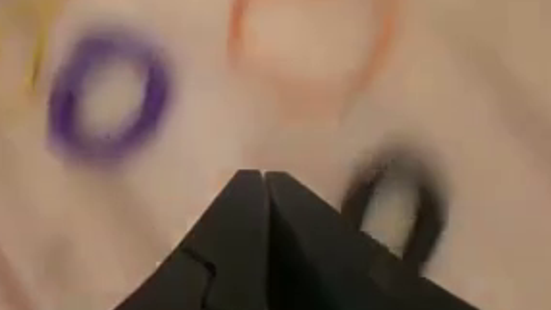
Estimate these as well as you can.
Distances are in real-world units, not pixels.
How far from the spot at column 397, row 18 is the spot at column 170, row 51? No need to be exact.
roughly 86 millimetres
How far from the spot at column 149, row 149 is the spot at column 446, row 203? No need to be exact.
roughly 109 millimetres
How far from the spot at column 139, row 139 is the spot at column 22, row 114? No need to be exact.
roughly 54 millimetres
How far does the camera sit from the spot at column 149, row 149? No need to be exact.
roughly 239 millimetres
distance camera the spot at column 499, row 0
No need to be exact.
roughly 221 millimetres
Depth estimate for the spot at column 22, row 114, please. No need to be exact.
roughly 249 millimetres
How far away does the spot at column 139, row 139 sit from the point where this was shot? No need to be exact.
roughly 239 millimetres
